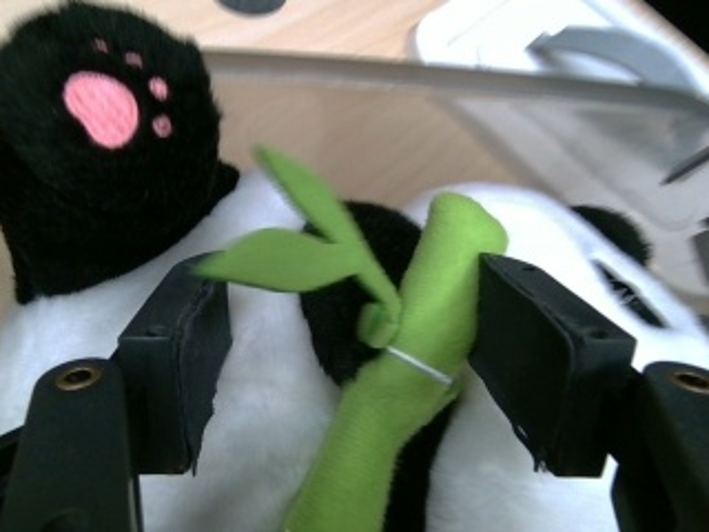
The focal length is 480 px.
How far away from the viewer does point (211,475) sit?
[A] 14.8cm [B] 8.5cm [C] 25.7cm [D] 4.9cm
-> B
Depth of point (368,397) from the viewer?
[A] 15.1cm [B] 8.9cm [C] 25.8cm [D] 44.0cm
-> B
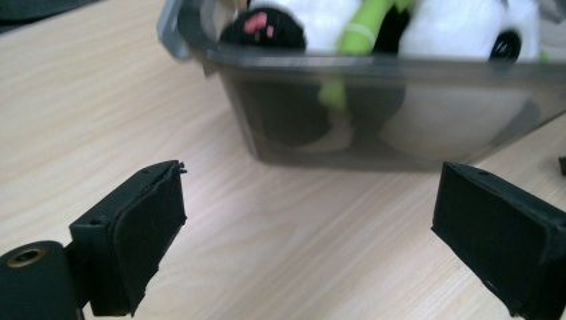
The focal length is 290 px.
How far away from the viewer does point (442,163) sit?
[A] 22.3cm [B] 34.6cm [C] 9.3cm [D] 14.4cm
-> A
Depth of point (203,167) from the viewer?
[A] 44.8cm [B] 13.5cm [C] 24.5cm
-> C
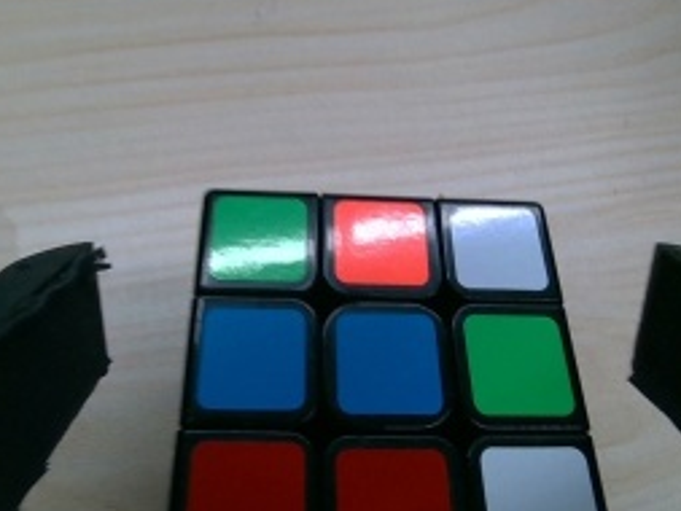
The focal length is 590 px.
How far away from the viewer does point (383,119) sit?
[A] 17.5cm [B] 32.5cm
-> A
Depth of point (510,461) from the viewer?
[A] 7.8cm [B] 4.6cm
-> A
